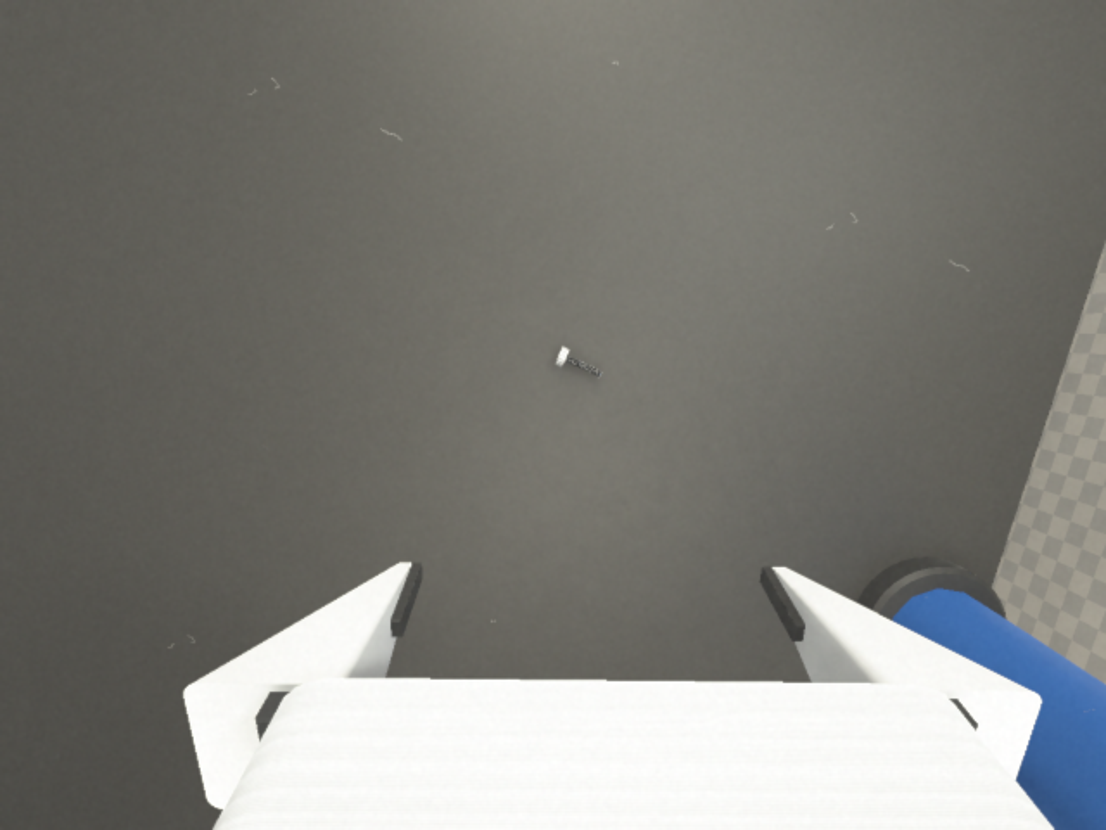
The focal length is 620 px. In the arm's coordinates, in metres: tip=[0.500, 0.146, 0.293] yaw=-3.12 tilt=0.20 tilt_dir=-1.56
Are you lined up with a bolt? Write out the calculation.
Bolt: at (576, 362)
Going straight down, the gripper lands at: (565, 422)
Error right in the picture ≈ 0.006 m
Error up in the picture ≈ 0.039 m
Picture right, in the arm's axes = (cos(yaw), sin(yaw)) = (cos(-3.12), sin(-3.12)) = (-1.000, -0.022)
Picture up, in the arm's axes = (-sin(yaw), cos(yaw)) = (0.022, -1.000)
Move = error right · picture right + error up · picture up = 0.006 · (-1.000, -0.022) + 0.039 · (0.022, -1.000) = (-0.005, -0.039) m
Goal = tip + move = (0.500, 0.146) + (-0.005, -0.039) = (0.495, 0.107) m
Distance to move = √((-0.005)² + (-0.039)²) = 0.039 m
Lined up (within 0.02 m)? 0.039 ≥ 0.02, so no
